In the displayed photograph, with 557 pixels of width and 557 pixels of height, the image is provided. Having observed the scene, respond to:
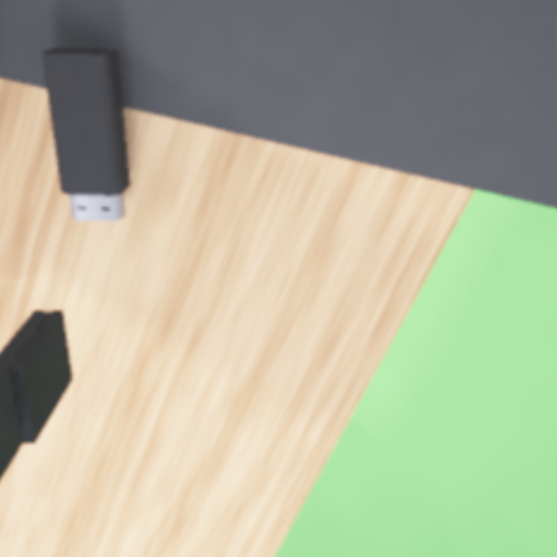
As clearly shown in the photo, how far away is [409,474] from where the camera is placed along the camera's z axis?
1333 mm

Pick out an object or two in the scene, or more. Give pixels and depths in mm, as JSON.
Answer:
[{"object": "plug", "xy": [90, 130], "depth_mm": 183}]

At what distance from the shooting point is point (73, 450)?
25.3 centimetres

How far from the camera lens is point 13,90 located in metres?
0.19

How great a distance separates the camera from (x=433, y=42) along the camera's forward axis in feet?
0.57

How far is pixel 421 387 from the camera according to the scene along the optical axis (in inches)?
48.73

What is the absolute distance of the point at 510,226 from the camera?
1077mm
